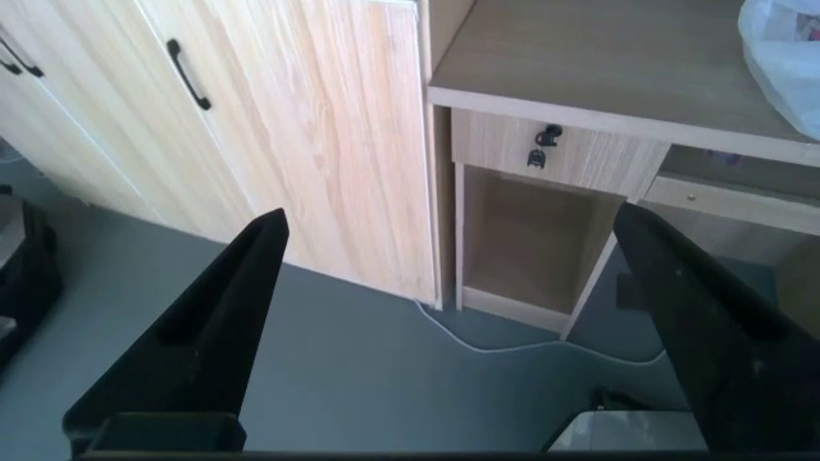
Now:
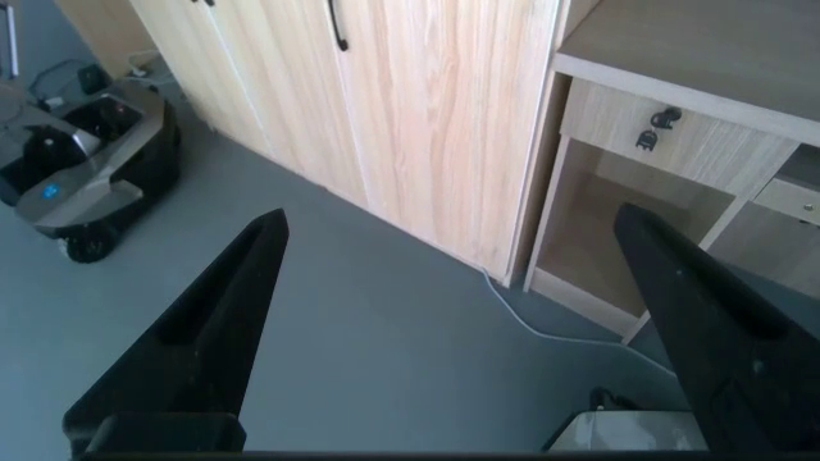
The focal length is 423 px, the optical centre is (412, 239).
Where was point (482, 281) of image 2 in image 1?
[414, 309]
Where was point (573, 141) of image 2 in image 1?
[467, 167]
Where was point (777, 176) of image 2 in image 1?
[659, 174]
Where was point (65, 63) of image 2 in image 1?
out of view
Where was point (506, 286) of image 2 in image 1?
[439, 309]
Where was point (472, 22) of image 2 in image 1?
[334, 66]
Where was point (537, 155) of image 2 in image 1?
[436, 186]
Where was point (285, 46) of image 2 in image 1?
[141, 111]
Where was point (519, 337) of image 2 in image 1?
[462, 359]
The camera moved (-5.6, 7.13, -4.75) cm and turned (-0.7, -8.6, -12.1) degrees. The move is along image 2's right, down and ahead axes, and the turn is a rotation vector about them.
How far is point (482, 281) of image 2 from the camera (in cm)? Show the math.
Match in image 1: (414, 309)
Lens distortion: small
With the camera's turn undone = (414, 309) rotated by (0.7, 8.6, 12.1) degrees = (463, 310)
Shift in y = 310 - 281 = 29 px
Pixels from centre = 310 - 239 = 71 px
Depth = (focal length · move down - pixels from centre · move ahead) / shift = (423 · 7.13 - 71 · (-4.75)) / 29 = (3015.99 - (-337.25)) / 29 = 3353.24 / 29 = 115.6 cm
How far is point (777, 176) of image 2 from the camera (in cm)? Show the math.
Match in image 1: (659, 174)
Lens distortion: small
With the camera's turn undone = (659, 174) rotated by (0.7, 8.6, 12.1) degrees = (763, 228)
Shift in y = 228 - 176 = 52 px
Pixels from centre = 228 - 239 = -11 px
Depth = (focal length · move down - pixels from centre · move ahead) / shift = (423 · 7.13 - (-11) · (-4.75)) / 52 = (3015.99 - 52.25) / 52 = 2963.74 / 52 = 57.0 cm
